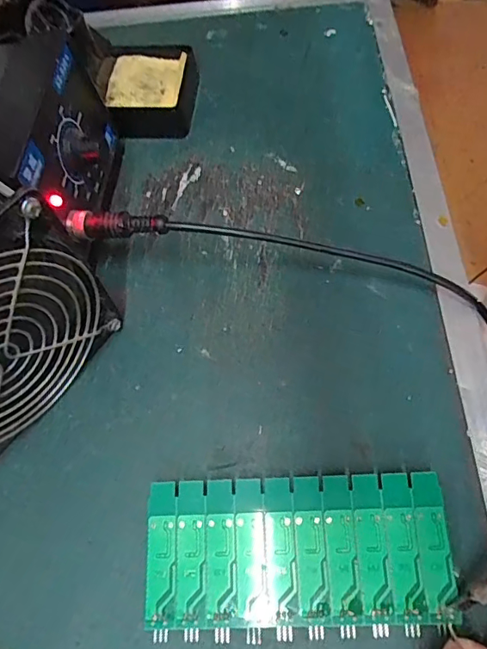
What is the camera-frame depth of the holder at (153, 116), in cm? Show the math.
Edges: (153, 46), (153, 138)
True size across the view ≈ 7.0 cm
Size in pixels = 138 - 46 = 92 px
Focal length ≈ 490 px
Depth = focal length * true size / size in pixels = 490 * 7.0 / 92 = 37.3 cm
